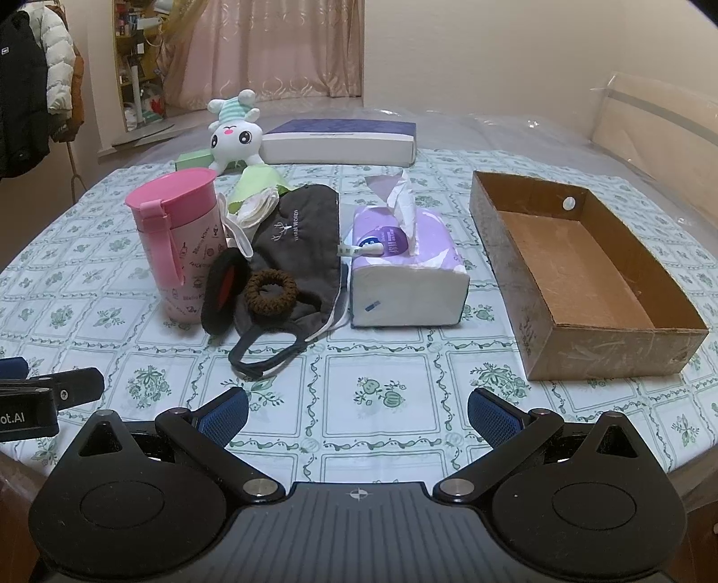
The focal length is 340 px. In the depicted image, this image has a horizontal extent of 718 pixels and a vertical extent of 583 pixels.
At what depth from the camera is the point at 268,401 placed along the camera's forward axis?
24.8 centimetres

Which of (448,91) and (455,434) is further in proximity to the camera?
(448,91)

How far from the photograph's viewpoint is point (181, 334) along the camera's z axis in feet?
0.999

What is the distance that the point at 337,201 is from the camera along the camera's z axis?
316mm

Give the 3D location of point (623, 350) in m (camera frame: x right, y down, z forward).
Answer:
(0.229, 0.035, 0.222)

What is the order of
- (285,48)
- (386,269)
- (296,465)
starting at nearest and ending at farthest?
1. (296,465)
2. (386,269)
3. (285,48)

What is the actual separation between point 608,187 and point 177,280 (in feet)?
3.385

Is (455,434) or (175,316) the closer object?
(455,434)

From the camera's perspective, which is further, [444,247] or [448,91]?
[448,91]

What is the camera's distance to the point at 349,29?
5.009 ft

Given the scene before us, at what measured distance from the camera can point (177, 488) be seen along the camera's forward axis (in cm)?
5.5

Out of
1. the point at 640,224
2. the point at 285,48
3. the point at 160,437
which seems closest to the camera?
the point at 160,437

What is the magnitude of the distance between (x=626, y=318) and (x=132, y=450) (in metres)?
0.449

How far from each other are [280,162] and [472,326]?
588 mm

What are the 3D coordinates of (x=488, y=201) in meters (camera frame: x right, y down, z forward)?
(0.161, -0.132, 0.377)

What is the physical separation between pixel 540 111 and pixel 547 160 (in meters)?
0.798

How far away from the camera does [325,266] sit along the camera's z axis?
308mm

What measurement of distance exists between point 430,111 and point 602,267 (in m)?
1.225

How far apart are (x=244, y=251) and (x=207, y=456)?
0.851 feet

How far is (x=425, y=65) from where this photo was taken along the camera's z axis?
1183mm

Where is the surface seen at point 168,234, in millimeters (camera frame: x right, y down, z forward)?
(-159, -63, 245)

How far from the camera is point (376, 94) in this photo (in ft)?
4.216

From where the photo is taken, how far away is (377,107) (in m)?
1.324
